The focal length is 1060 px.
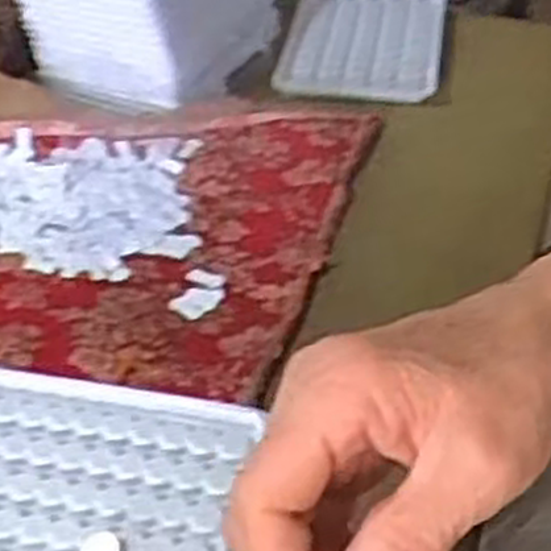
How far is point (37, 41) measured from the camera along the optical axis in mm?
609

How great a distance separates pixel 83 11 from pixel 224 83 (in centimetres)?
9.0

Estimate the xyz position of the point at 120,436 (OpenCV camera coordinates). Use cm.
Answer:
(-5.9, 6.2, 41.8)

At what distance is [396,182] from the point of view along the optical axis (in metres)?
0.592

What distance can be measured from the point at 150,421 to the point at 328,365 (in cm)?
15.0

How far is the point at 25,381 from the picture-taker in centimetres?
44.2

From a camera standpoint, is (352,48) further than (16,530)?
Yes

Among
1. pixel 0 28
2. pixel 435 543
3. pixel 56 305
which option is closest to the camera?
pixel 435 543

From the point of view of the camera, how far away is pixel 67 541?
38.5 cm

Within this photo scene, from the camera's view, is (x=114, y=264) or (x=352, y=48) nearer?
(x=114, y=264)

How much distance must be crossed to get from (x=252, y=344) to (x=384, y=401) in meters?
0.188

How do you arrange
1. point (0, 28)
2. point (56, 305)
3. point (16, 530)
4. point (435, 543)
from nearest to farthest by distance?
point (435, 543) < point (16, 530) < point (56, 305) < point (0, 28)

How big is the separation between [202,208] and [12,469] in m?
0.180

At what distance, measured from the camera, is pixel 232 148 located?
1.852 feet

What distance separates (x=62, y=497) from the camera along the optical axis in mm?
400

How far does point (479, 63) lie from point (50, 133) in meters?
0.259

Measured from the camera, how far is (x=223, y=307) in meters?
0.488

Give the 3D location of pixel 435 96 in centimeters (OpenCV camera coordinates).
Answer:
(9.4, -10.5, 61.3)

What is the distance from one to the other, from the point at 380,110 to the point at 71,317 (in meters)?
0.220

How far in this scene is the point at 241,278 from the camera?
0.502 m

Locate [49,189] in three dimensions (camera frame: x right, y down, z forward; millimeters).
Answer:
(-116, -45, 552)

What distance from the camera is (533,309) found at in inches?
12.26
